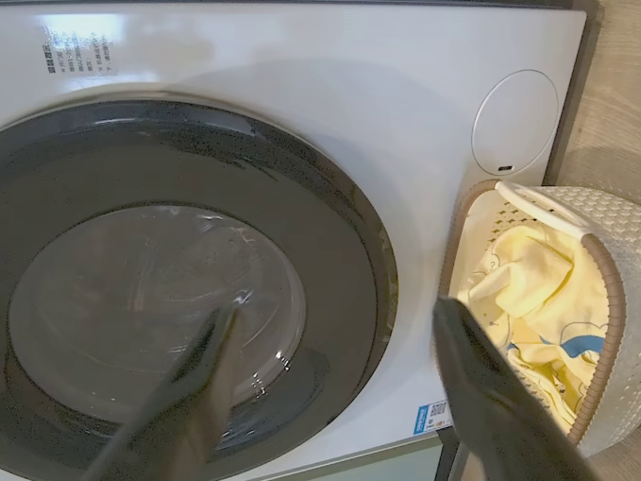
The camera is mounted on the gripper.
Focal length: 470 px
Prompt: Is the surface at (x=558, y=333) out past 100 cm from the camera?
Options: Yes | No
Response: No

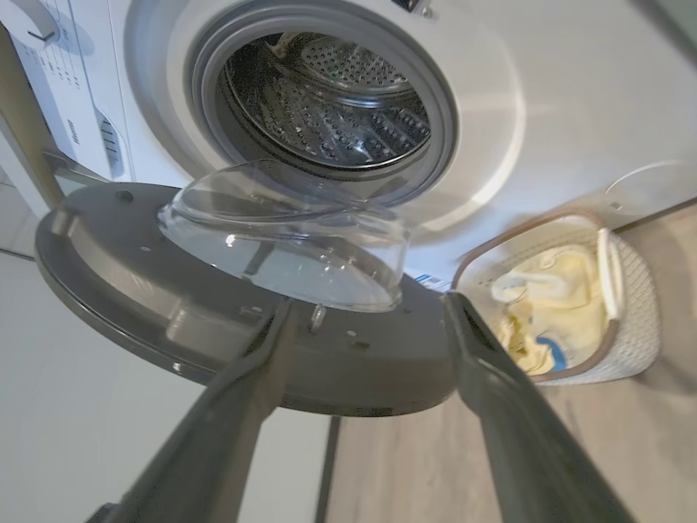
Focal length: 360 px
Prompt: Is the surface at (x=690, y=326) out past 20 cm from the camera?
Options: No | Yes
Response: Yes

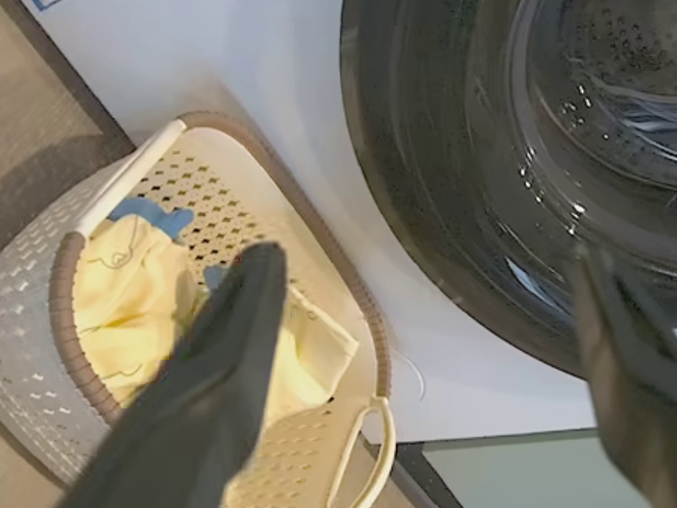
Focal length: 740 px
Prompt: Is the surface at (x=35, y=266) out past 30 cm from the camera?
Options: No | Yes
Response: Yes

